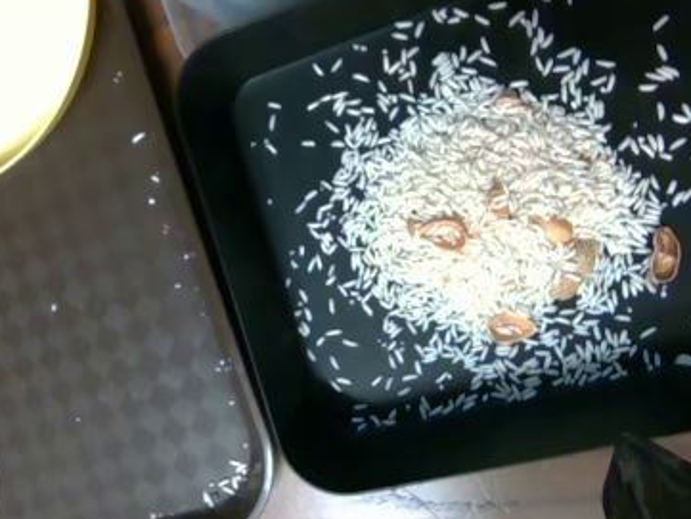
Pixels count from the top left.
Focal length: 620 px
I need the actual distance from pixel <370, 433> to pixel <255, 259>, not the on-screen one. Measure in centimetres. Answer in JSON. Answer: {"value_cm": 9.3}
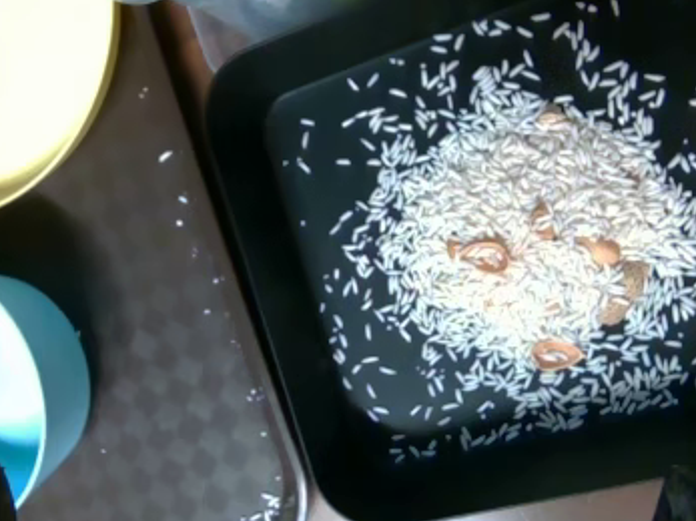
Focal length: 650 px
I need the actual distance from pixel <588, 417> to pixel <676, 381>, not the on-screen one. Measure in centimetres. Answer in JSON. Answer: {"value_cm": 3.5}
